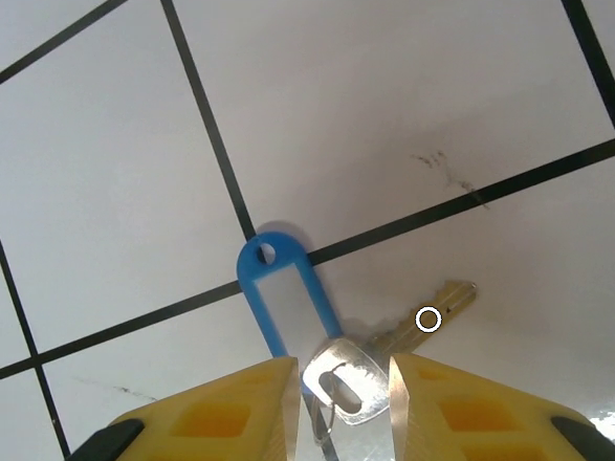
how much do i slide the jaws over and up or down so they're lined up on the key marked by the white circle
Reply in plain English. Translate 2.3 centimeters right and 0.0 centimeters up.
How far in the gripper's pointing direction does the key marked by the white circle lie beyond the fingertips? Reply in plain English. 1.9 centimeters from the fingertips.
